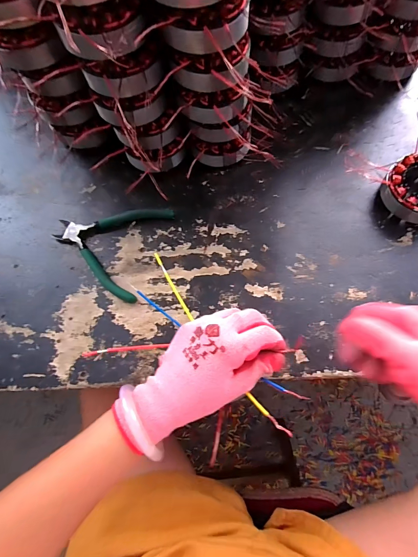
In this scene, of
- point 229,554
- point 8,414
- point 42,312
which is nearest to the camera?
point 229,554

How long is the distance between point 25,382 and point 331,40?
0.583 metres

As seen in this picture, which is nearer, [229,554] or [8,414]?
[229,554]

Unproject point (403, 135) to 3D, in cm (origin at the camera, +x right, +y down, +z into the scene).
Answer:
(28.5, -20.6, 43.4)

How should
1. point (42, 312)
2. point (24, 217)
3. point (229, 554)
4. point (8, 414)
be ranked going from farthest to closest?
point (8, 414) > point (24, 217) > point (42, 312) > point (229, 554)

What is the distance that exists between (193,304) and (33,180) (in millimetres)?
291

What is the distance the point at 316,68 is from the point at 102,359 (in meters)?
0.504

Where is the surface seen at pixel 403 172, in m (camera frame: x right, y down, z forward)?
(0.248, -0.133, 0.377)

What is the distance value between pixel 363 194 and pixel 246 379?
300 millimetres

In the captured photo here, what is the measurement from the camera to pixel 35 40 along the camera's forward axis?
0.336m

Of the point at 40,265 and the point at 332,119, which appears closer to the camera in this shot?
the point at 40,265

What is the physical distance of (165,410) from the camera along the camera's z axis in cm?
25.4

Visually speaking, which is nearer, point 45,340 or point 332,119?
point 45,340

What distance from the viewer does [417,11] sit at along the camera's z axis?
38.1cm

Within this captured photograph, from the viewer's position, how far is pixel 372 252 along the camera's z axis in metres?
0.379

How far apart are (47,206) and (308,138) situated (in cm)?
38.0

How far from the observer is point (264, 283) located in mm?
374

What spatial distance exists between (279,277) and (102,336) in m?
0.221

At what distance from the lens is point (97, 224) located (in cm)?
41.5

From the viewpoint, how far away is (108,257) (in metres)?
0.405

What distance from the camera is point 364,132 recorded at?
0.446 m

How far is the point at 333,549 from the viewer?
35.6 centimetres

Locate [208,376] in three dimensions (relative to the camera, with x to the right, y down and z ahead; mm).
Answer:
(1, 82, 253)
